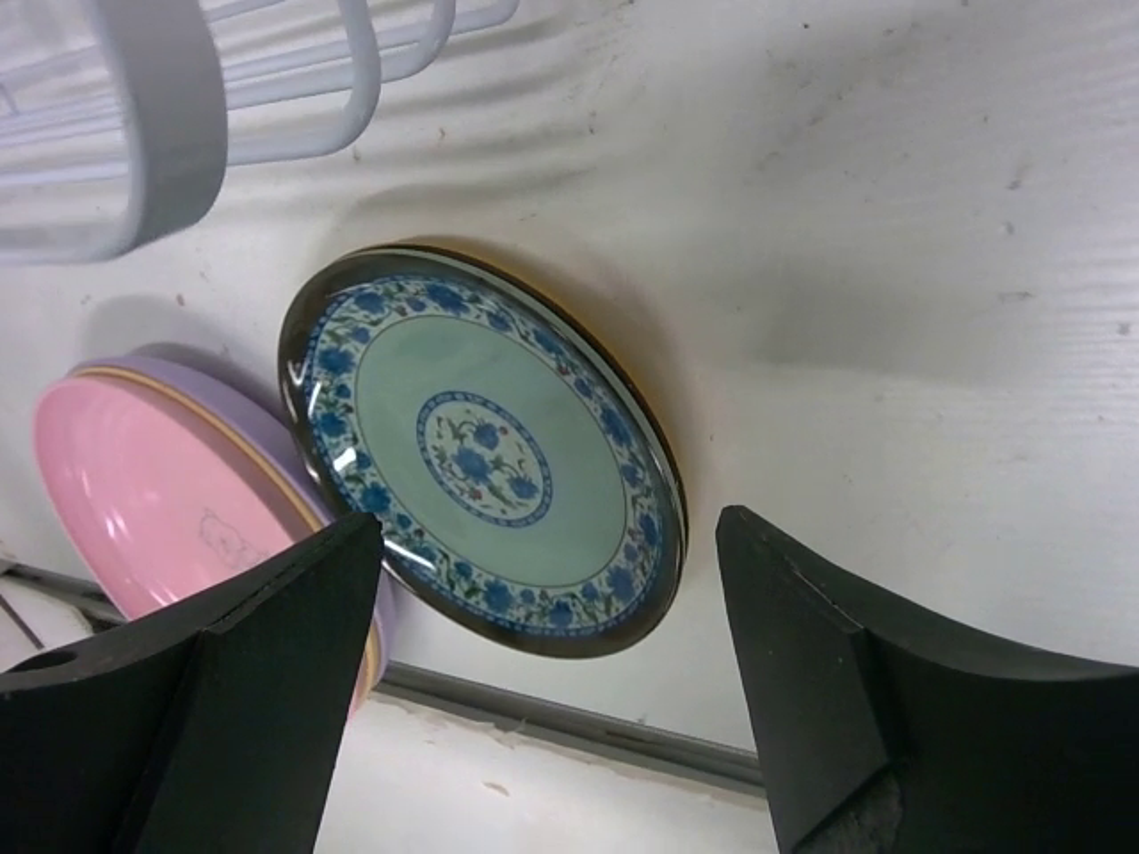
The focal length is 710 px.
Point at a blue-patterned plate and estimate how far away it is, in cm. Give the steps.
Position in the image: (456, 410)
Endpoints: (331, 267), (647, 631)
Size in the image = sqrt((647 - 331)^2 + (631 - 267)^2) = 482 px
Real size: about 14.2 cm
Depth = focal length * real size / size in the image = 710 * 14.2 / 482 = 20.9 cm
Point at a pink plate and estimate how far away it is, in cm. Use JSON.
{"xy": [168, 511], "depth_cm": 34.8}
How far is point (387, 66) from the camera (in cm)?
18.0
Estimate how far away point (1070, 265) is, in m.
0.134
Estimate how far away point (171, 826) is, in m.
0.073
